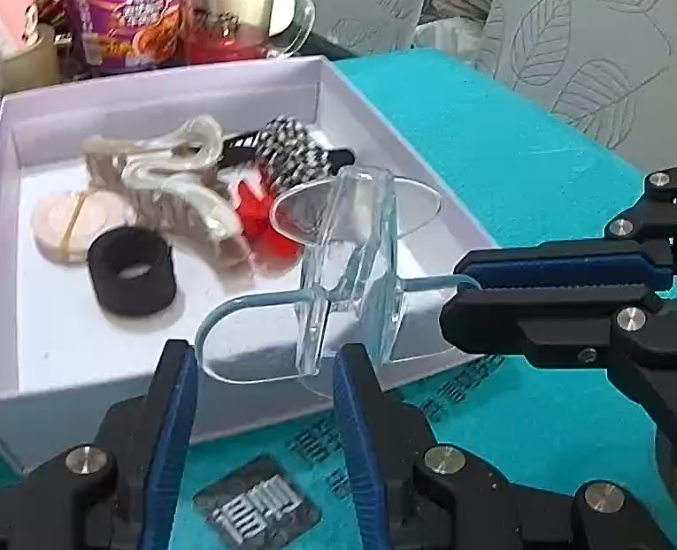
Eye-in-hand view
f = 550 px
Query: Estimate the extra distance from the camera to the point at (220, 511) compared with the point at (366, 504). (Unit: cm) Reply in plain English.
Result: Depth-wise, the point at (220, 511) exceeds the point at (366, 504) by 11.2 cm.
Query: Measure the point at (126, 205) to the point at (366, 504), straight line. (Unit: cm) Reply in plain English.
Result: The estimated distance from the point at (366, 504) to the point at (126, 205) is 25.7 cm.
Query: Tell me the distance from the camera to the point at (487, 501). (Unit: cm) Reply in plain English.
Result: The distance between the camera and the point at (487, 501) comes out to 7.3 cm.
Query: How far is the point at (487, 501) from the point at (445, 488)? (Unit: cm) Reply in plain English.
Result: The point at (445, 488) lies at a distance from the point at (487, 501) of about 0.7 cm.
